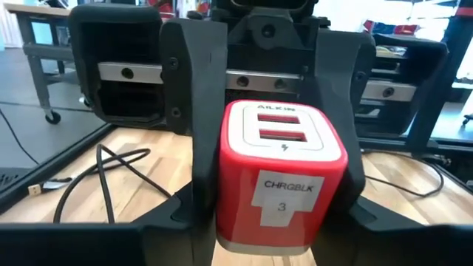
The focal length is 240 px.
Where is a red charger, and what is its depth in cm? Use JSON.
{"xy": [284, 157], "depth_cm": 5.5}
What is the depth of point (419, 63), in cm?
12.8
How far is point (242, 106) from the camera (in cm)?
6.9
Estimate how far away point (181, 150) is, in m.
0.494
